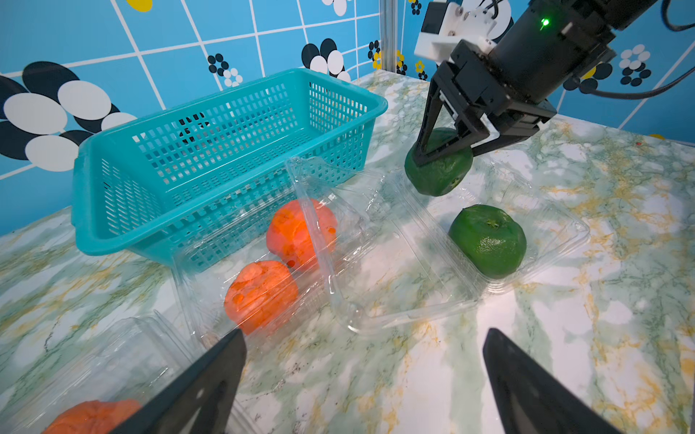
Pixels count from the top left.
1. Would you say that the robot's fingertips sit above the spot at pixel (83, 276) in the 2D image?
No.
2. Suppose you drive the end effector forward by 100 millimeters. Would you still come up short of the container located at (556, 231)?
Yes.
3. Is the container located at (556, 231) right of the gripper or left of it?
right
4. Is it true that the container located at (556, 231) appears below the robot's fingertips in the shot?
No.
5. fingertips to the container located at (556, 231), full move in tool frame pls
240 millimeters to the right; 75 millimeters down; 189 millimeters forward.
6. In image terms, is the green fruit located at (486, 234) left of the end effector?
No.
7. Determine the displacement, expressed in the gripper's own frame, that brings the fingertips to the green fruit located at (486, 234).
126 millimeters to the right; 47 millimeters down; 141 millimeters forward.
